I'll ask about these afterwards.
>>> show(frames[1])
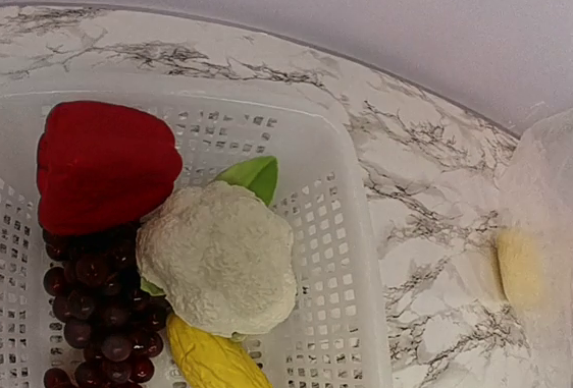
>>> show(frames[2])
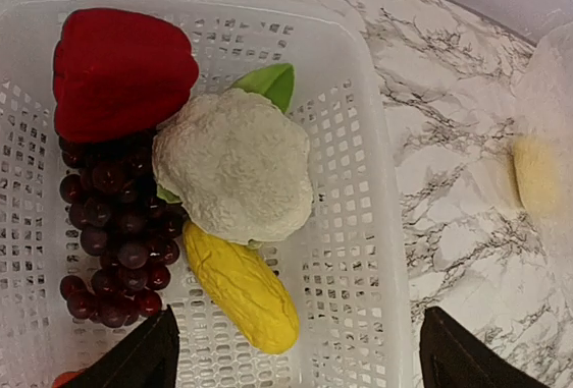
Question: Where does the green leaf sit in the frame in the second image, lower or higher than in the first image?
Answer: higher

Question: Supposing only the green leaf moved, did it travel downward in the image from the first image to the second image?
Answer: no

